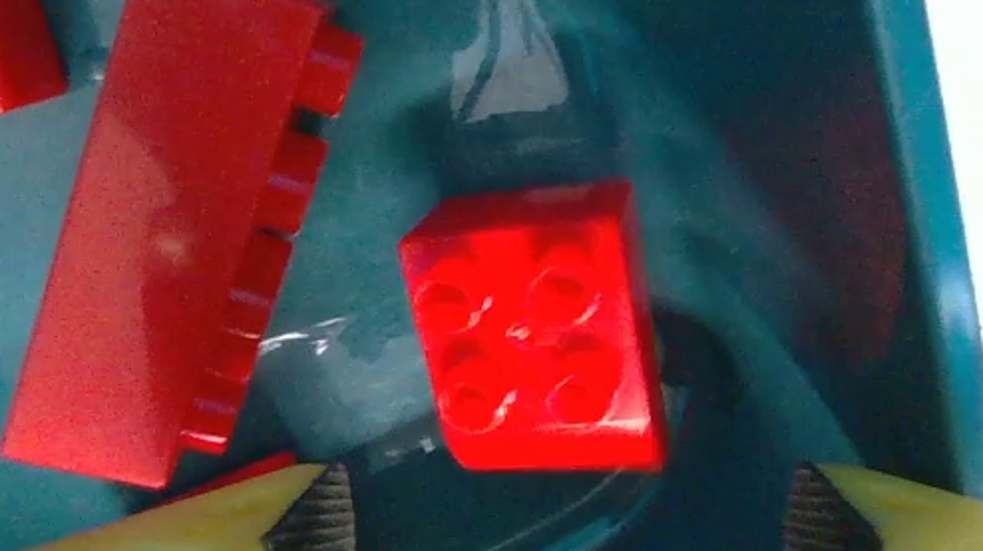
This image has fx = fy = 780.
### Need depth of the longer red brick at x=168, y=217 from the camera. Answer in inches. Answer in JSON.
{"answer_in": 3.5}

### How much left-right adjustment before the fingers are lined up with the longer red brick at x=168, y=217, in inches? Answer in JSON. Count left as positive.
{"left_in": 1.8}

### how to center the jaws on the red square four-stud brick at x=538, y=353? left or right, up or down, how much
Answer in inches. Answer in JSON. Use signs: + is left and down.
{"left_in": 0.2, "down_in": -0.2}

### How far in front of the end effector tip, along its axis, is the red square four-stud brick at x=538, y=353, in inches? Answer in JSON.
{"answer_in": 0.9}

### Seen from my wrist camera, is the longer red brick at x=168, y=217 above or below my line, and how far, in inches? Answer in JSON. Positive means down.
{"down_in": -1.3}

